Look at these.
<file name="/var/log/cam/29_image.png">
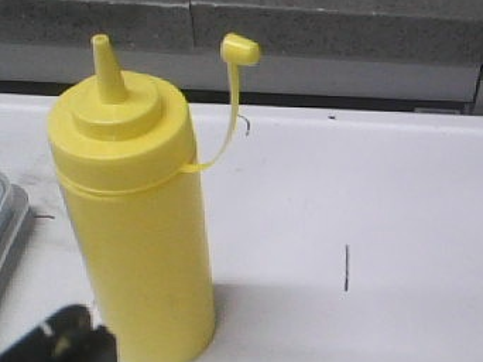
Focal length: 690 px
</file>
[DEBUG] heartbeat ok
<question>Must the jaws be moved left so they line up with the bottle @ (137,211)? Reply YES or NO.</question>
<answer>YES</answer>
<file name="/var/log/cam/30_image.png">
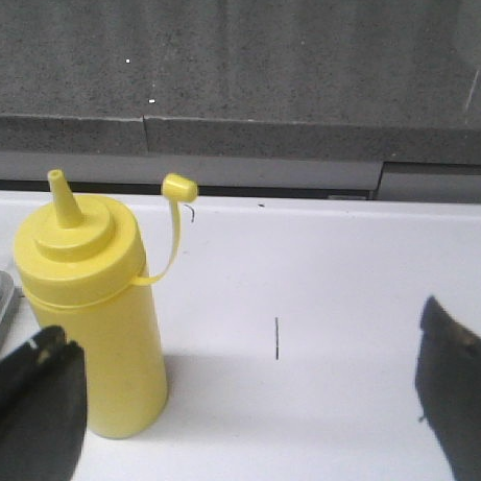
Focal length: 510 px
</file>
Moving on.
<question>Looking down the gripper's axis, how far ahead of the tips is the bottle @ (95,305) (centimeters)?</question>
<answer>11.9 cm ahead.</answer>
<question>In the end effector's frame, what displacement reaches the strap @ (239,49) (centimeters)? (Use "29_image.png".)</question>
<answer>3.4 cm to the left, 2.0 cm up and 14.8 cm forward.</answer>
